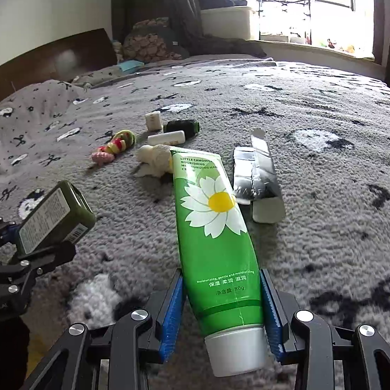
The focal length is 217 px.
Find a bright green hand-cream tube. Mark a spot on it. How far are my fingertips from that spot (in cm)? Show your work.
Where the fingertips would meet: at (221, 282), depth ≈ 12.9 cm
Bright green hand-cream tube: at (216, 220), depth ≈ 13.1 cm
Forward = object depth − fingertip depth = 13.1 − 12.9 = 0.2 cm
Right of the fingertips ≈ -0.3 cm
Down from the fingertips ≈ -3.8 cm
Straight-line distance = √(forward² + right² + down²) = √(0.2² + (-0.3)² + (-3.8)²) = 3.8 cm
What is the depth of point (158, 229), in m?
0.189
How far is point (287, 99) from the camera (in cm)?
40.2
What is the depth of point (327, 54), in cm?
104.6
